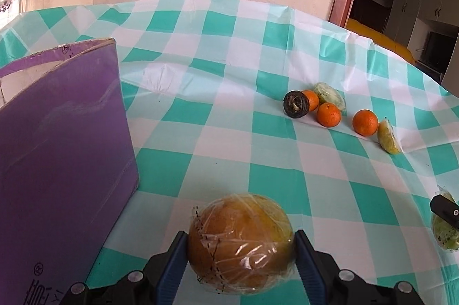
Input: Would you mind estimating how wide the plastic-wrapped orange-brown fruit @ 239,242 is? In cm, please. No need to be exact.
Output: 5 cm wide.
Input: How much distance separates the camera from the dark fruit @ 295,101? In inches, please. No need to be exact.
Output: 11 in.
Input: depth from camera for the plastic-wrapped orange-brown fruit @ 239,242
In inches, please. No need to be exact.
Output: 4 in.
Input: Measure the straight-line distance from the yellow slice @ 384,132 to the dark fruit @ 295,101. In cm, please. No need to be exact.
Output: Straight line: 15 cm.
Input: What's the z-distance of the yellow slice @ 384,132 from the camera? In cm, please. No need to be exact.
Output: The yellow slice @ 384,132 sits about 27 cm away.
